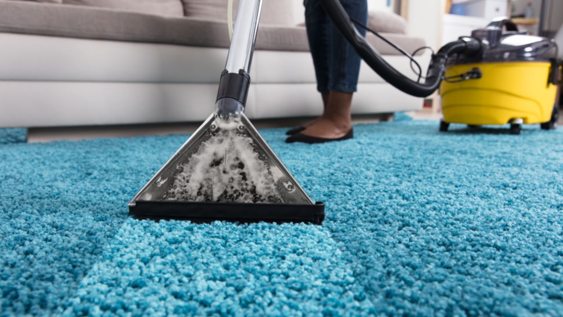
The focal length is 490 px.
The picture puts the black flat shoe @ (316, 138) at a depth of 5.3 ft.
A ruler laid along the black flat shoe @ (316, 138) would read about 0.7 ft.
